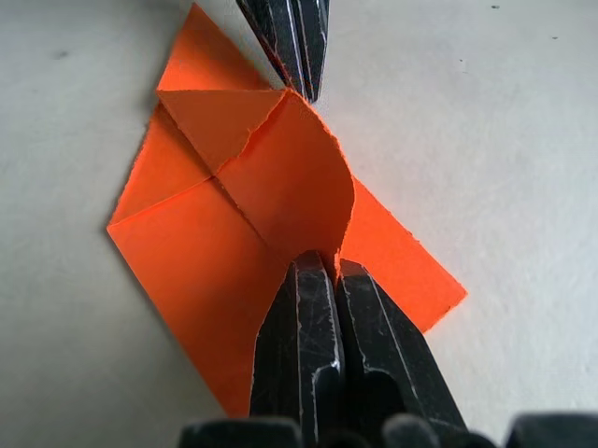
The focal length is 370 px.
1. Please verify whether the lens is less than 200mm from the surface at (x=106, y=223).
yes
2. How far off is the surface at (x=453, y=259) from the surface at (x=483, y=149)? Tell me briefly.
Straight-line distance, the surface at (x=483, y=149) to the surface at (x=453, y=259): 46mm.
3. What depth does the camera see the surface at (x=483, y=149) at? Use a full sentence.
From where the picture was taken, the surface at (x=483, y=149) is about 133mm away.
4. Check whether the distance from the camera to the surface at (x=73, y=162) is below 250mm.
yes
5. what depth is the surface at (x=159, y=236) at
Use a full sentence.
Relative to the camera, the surface at (x=159, y=236) sits at a depth of 108mm.
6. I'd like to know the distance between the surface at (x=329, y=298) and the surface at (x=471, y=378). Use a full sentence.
The distance of the surface at (x=329, y=298) from the surface at (x=471, y=378) is about 57mm.
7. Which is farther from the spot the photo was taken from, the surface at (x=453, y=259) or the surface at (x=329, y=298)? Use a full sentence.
Between the surface at (x=453, y=259) and the surface at (x=329, y=298), the more distant from the lens is the surface at (x=453, y=259).
